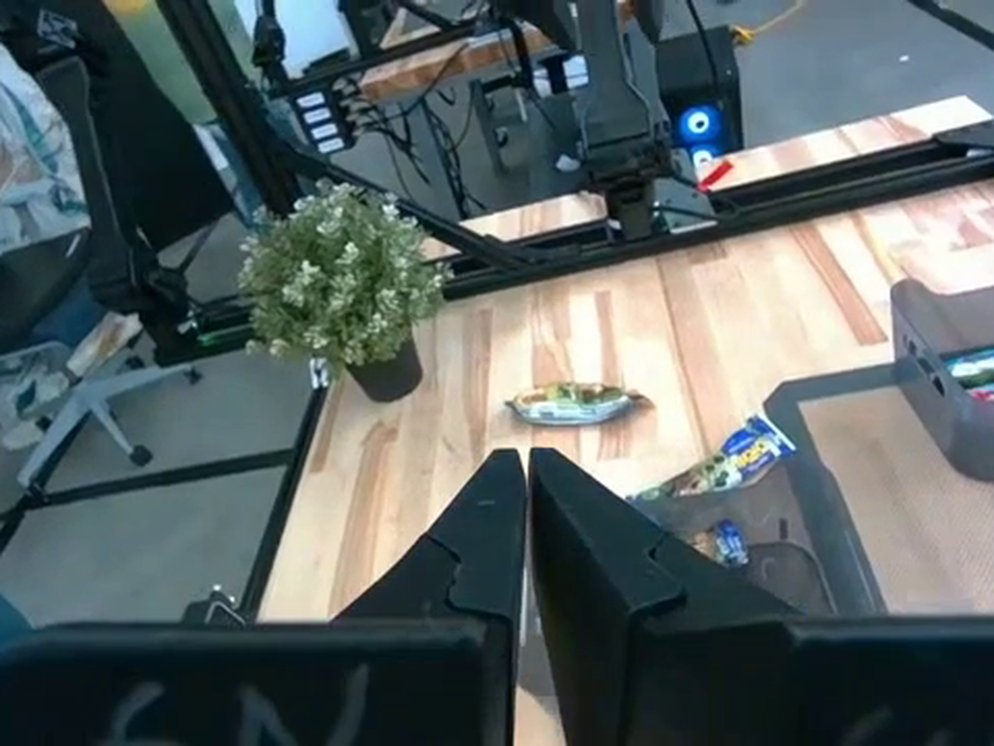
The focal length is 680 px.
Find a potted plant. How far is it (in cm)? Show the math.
Pixel: (340, 282)
Edge pixels: (245, 262), (435, 311)
Apparent size = sqrt((435 - 245)^2 + (311 - 262)^2) = 196 px
Real size: about 17.5 cm
Distance from the camera = focal length * real size / apparent size = 680 * 17.5 / 196 = 60.7 cm
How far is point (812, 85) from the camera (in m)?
2.707
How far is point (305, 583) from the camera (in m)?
0.557
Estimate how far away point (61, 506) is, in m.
2.152
